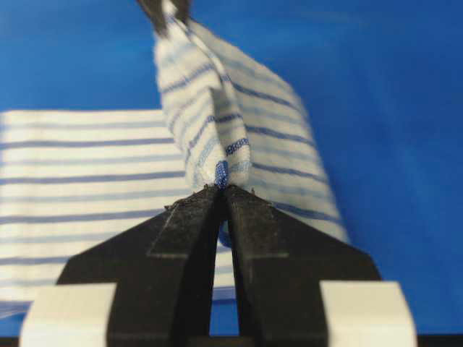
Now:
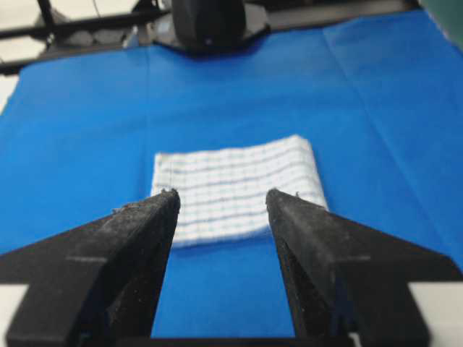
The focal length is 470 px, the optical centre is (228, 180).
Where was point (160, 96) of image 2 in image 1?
out of view
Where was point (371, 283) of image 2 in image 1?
on the gripper
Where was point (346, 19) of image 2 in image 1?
out of view
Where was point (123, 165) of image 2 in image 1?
out of view
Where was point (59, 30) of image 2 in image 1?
out of view
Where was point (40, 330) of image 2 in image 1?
on the gripper
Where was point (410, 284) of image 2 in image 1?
on the gripper
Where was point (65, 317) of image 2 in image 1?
on the gripper
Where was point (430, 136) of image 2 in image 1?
[437, 101]
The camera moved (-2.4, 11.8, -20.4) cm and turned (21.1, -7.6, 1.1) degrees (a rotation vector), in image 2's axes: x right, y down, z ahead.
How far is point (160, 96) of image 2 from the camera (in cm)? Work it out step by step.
Same point in image 1: out of view, so can't triangulate
Depth by eye ≈ 68.8 cm
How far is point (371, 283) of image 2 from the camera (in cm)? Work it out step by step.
Same point in image 1: it moves with the camera, so can't triangulate
Depth by eye ≈ 7.9 cm
